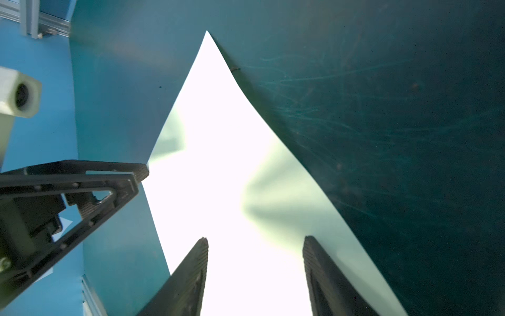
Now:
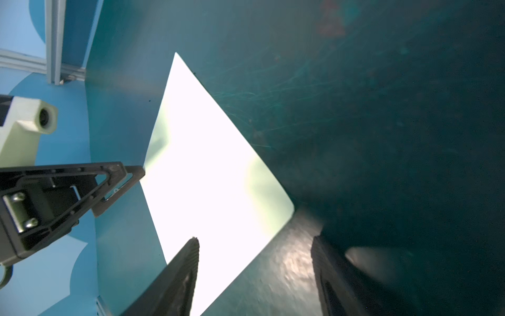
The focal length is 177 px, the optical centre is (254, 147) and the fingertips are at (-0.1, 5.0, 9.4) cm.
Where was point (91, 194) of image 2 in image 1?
[91, 219]
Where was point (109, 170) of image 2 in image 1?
[116, 185]
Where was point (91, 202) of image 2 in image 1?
[90, 230]
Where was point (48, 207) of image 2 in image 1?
[25, 234]
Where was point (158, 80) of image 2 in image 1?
[177, 60]
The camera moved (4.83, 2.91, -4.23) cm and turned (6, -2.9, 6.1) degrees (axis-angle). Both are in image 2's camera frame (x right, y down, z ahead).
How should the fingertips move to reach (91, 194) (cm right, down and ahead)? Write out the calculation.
Same point in image 1: (91, 219)
Lens distortion: small
Corrected for the turn = (91, 219) rotated by (-6, 2.9, -6.1) degrees = (108, 255)
Parallax in y = 255 - 194 = 61 px
Pixels from centre = 255 - 147 = 108 px
Depth = (focal length × move down - pixels from centre × move ahead) / parallax = (177 × 2.91 - 108 × (-4.23)) / 61 = (515.07 - (-456.84)) / 61 = 971.91 / 61 = 15.9 cm
Right of the camera ≈ -14.6 cm
Down from the camera ≈ 4.0 cm
Offset = (right, down, depth) - fingertips = (-14.6, 4.0, 15.9) - (-0.1, 5.0, 9.4) = (-14.5, -1.0, 6.5) cm
If I closed now, would that point be between the fingertips? no
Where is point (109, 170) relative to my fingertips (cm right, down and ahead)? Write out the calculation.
Same point in image 1: (116, 185)
Lens distortion: small
Corrected for the turn = (116, 185) rotated by (-6, 2.9, -6.1) degrees = (131, 217)
Parallax in y = 217 - 170 = 47 px
Pixels from centre = 217 - 147 = 70 px
Depth = (focal length × move down - pixels from centre × move ahead) / parallax = (177 × 2.91 - 70 × (-4.23)) / 47 = (515.07 - (-296.1)) / 47 = 811.17 / 47 = 17.3 cm
Right of the camera = (x - centre x) × depth / focal length = (109 - 254) × 17.3 / 177 = -14.2 cm
Down from the camera = (y - centre y) × depth / focal length = (170 - 147) × 17.3 / 177 = 2.2 cm
Offset = (right, down, depth) - fingertips = (-14.2, 2.2, 17.3) - (-0.1, 5.0, 9.4) = (-14.1, -2.8, 7.9) cm
If I closed now, would that point be between the fingertips? no
